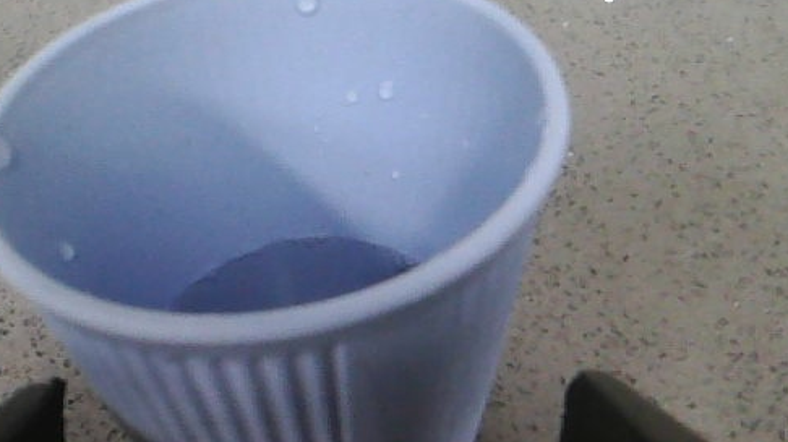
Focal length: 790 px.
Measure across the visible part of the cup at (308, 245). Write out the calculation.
Real size: about 7.7 cm
Edges: (108, 406), (547, 54)
Size in the image = sqrt((547 - 108)^2 + (406 - 54)^2) = 563 px
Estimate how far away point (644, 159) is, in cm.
25.3
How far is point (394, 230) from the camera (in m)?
0.161
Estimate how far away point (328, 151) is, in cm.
15.7
